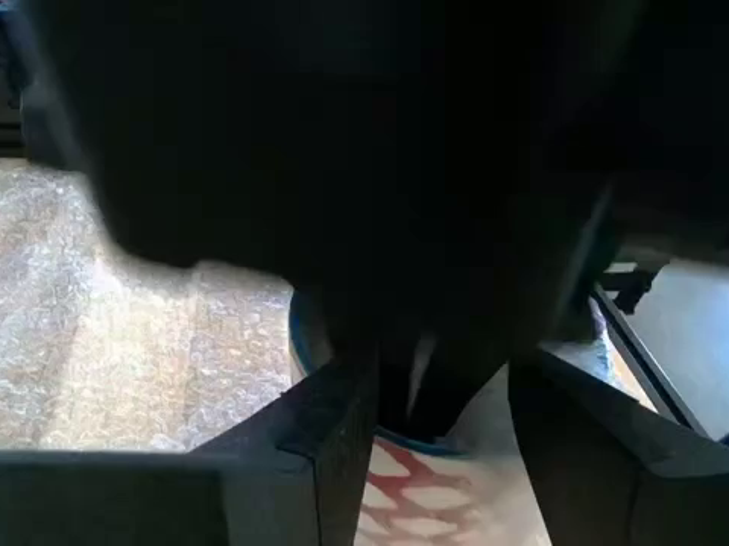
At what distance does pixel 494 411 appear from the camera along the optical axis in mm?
130

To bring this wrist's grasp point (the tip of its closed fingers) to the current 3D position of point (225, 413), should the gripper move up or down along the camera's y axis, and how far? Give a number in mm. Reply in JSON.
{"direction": "down", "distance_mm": 40}

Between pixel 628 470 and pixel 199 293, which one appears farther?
pixel 199 293

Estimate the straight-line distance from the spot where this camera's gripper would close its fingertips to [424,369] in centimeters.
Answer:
1.6

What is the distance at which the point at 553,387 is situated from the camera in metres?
0.08

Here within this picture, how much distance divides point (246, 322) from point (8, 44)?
24.2 centimetres

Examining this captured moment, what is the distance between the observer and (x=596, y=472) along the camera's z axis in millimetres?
66

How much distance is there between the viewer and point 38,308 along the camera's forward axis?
0.25 meters

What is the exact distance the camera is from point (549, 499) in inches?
3.22

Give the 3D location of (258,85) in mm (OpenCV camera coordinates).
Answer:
(-10, -18, 48)

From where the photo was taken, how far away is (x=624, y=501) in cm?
5.9

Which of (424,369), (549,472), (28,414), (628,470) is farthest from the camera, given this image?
(28,414)

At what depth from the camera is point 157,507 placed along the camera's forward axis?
0.04 meters

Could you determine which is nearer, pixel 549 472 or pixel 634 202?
pixel 634 202

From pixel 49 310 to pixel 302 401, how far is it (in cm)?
22.5

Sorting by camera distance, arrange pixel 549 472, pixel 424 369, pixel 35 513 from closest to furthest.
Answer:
pixel 35 513 < pixel 549 472 < pixel 424 369

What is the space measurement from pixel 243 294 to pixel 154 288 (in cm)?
4.6

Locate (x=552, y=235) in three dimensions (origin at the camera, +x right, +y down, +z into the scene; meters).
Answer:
(0.021, -0.004, 0.053)

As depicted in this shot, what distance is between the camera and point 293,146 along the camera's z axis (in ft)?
0.17

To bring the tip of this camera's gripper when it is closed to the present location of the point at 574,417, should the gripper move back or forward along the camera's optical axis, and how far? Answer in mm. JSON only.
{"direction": "back", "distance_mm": 36}

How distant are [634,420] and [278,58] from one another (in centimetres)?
6.4

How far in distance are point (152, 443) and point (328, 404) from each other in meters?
0.16

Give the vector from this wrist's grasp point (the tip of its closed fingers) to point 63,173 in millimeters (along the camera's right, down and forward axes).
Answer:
(-215, -85, 227)

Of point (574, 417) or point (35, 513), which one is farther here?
point (574, 417)

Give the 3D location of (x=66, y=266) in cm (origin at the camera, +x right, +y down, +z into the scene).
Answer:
(-15.8, -0.4, 27.2)

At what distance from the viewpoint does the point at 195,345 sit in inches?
9.48

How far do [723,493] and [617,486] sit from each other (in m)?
0.02
